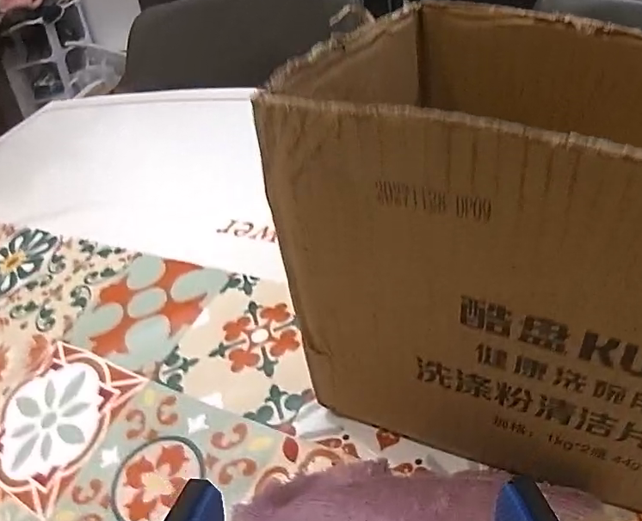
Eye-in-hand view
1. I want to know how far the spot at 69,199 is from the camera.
Approximately 480 mm
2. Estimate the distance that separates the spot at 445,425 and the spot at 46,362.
Approximately 250 mm
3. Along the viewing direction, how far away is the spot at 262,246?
Approximately 355 mm
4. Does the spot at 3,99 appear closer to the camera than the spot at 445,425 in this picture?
No
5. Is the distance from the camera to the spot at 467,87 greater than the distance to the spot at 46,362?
No
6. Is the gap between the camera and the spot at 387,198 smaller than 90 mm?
No
